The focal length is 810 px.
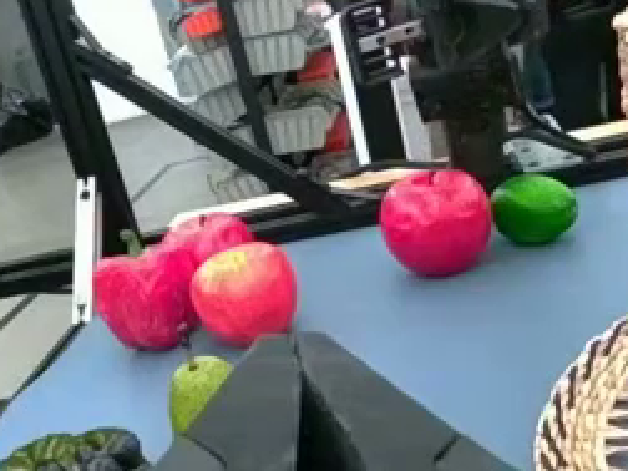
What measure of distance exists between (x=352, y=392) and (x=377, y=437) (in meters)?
0.011

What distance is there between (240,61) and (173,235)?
6.625 ft

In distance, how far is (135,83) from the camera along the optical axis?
0.729 metres

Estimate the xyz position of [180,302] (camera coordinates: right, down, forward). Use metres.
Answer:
(-0.098, 0.049, 0.578)

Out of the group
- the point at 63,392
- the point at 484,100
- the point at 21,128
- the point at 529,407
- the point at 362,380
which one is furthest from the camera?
the point at 21,128

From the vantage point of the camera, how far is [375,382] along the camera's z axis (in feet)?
0.292

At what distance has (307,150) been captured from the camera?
9.087 feet

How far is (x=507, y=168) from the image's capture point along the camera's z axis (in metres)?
0.717

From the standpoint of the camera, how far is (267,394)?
3.30 inches

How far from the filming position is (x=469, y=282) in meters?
0.583

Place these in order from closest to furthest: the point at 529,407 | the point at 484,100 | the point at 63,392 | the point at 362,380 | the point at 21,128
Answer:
the point at 362,380 < the point at 529,407 < the point at 63,392 < the point at 484,100 < the point at 21,128

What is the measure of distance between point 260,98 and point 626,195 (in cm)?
213.7

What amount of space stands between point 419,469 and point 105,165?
2.384 feet

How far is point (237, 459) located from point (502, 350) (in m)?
0.437

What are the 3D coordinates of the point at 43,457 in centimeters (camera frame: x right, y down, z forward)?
(-14.2, 11.6, 40.9)

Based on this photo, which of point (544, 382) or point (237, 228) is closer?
point (544, 382)

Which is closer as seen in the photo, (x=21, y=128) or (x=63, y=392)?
(x=63, y=392)

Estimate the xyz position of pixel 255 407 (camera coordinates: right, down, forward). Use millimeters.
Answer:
(-6, 17, 80)

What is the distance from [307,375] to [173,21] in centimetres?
269.6

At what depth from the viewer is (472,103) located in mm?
678

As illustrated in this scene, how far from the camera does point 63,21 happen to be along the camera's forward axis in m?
0.713

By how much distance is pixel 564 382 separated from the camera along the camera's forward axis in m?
0.431
